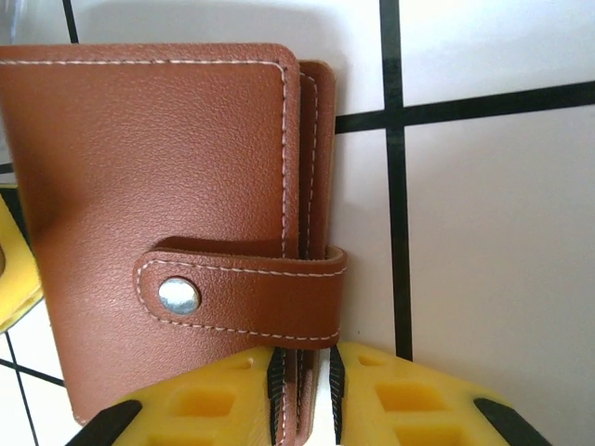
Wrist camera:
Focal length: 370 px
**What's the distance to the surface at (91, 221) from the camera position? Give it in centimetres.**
I'd say 8.7 centimetres.

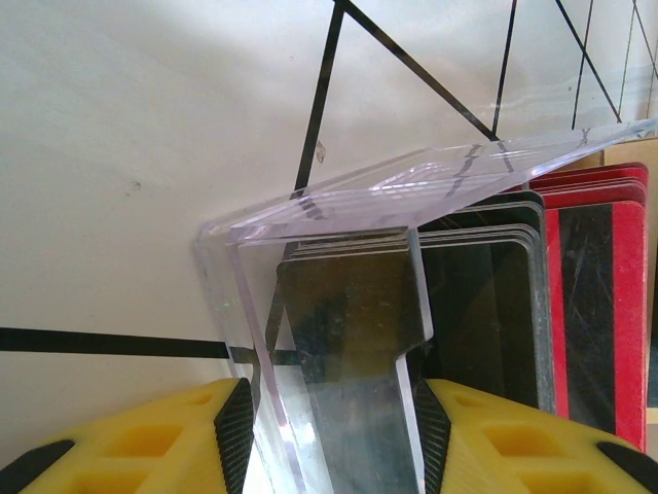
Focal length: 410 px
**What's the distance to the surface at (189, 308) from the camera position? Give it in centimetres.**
I'd say 9.1 centimetres.

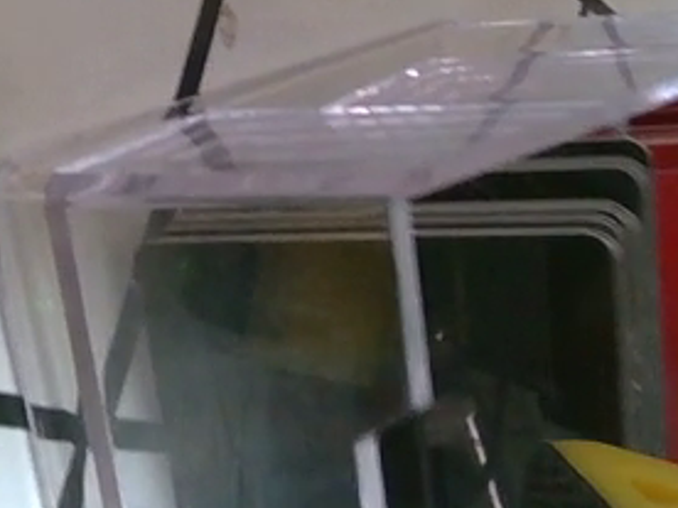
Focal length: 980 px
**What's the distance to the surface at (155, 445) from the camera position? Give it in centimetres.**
I'd say 12.7 centimetres.

